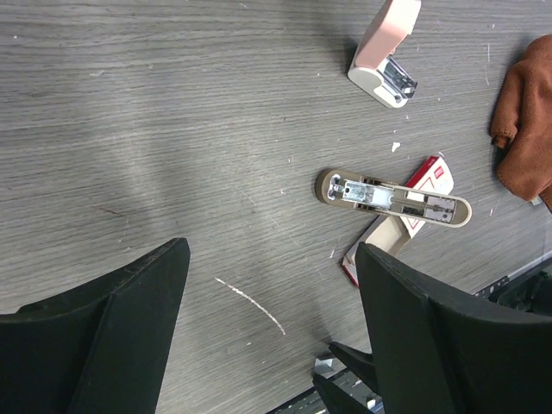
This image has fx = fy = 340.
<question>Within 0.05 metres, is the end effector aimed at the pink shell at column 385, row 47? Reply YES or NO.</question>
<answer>NO</answer>
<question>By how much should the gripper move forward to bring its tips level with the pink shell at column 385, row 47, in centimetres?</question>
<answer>around 11.7 centimetres</answer>
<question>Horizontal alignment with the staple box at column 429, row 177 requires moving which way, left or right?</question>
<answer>right</answer>
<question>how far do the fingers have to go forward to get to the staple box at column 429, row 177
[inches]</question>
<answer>around 5.0 inches</answer>
